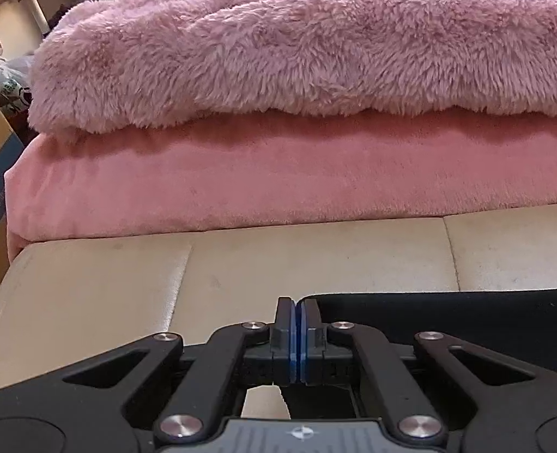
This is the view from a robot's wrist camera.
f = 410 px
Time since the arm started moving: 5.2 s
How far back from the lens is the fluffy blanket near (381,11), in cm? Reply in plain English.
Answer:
The fluffy blanket near (381,11) is at a depth of 27.5 centimeters.
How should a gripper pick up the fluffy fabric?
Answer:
Pinch a fold gently and lift slowly.
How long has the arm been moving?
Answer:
The arm has been moving for 5.2 seconds.
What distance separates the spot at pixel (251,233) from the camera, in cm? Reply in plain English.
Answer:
The camera depth at the spot at pixel (251,233) is 32.1 centimeters.
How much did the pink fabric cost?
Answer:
I can't tell its price from a photo.
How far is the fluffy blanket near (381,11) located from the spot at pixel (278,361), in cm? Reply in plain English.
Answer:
distance from the fluffy blanket near (381,11) to the spot at pixel (278,361) is roughly 27.9 centimeters
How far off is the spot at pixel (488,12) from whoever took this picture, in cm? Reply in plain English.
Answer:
The spot at pixel (488,12) lies at roughly 25.4 centimeters from the camera.
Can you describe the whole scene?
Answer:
Soft pink fabric, partly fluffy and partly smoother, lies on top of a cream surface with visible seams. A dark, flat item with a rounded corner is at the lower right. A black gripper with metal screws reaches in from the bottom of the view.
